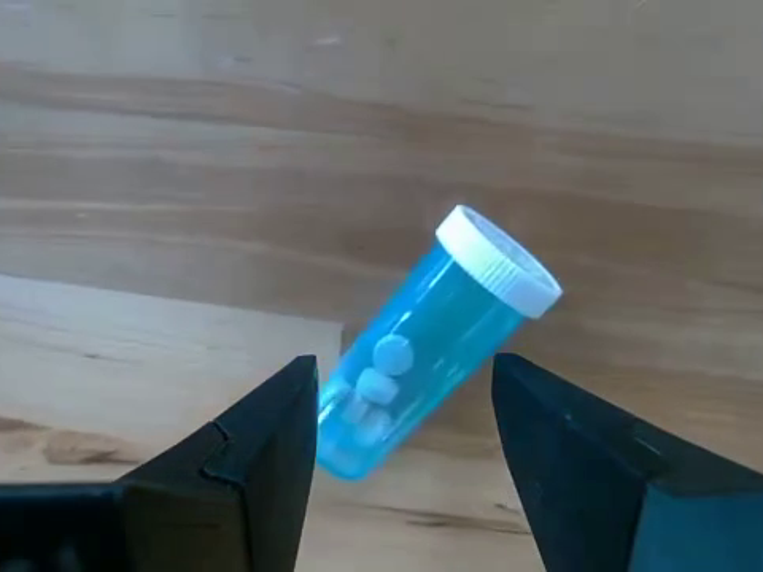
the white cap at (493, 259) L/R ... Right.
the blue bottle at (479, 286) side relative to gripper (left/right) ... Right.
